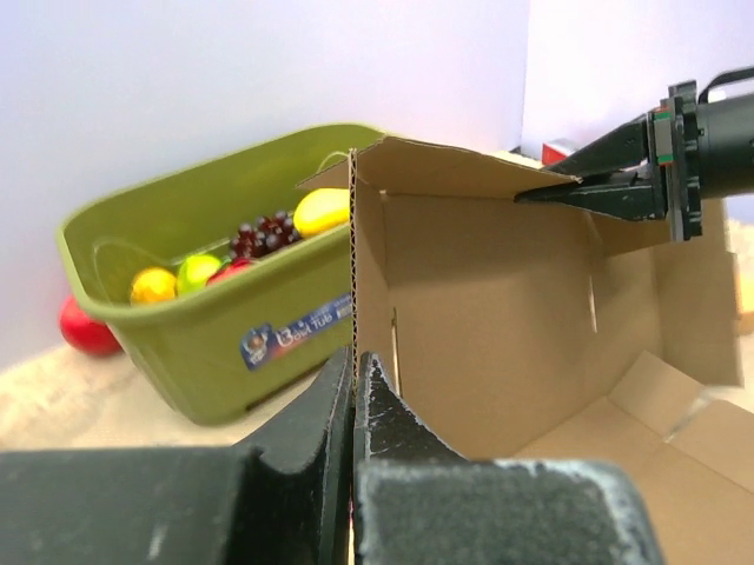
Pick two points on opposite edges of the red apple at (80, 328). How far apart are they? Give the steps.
Physical size ≈ 7.2 cm
Edges: (60, 311), (110, 354)
Apparent size = √((110 - 60)² + (354 - 311)²) = 66 px
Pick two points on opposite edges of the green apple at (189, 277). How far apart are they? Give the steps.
Physical size ≈ 5.4 cm
Edges: (178, 291), (209, 255)
Apparent size = √((209 - 178)² + (291 - 255)²) = 48 px
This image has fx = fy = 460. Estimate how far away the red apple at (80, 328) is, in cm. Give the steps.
Depth = focal length · physical size / apparent size = 460 · 7.2 / 66 = 50.2 cm
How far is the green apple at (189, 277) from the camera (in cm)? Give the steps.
Depth = focal length · physical size / apparent size = 460 · 5.4 / 48 = 51.8 cm
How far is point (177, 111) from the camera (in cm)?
54.4
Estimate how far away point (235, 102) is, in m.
0.580
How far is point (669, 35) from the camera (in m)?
0.648
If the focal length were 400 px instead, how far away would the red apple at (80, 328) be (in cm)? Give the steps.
Depth = focal length · physical size / apparent size = 400 · 7.2 / 66 = 43.6 cm
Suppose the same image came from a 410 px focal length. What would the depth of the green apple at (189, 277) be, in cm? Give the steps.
Depth = focal length · physical size / apparent size = 410 · 5.4 / 48 = 46.1 cm
